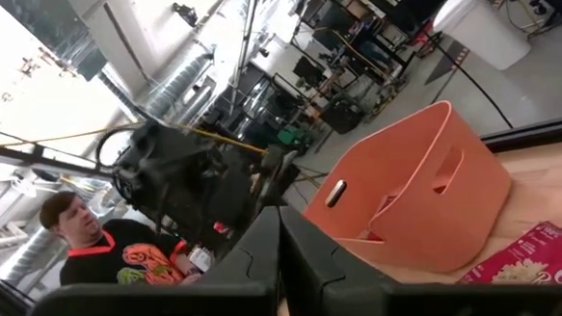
Give the along-axis distance from the fingertip plane to the popcorn bag at (526, 263). I need it in millimeters. 133
What's the horizontal offset of the popcorn bag at (526, 263) from the tool tip in this view? I need it in millimeters. Count right as positive. 237
Relative to the claw's center line in the wrist camera, how far up or down is the popcorn bag at (526, 263)? I need it in millimeters. Count up as positive. -124
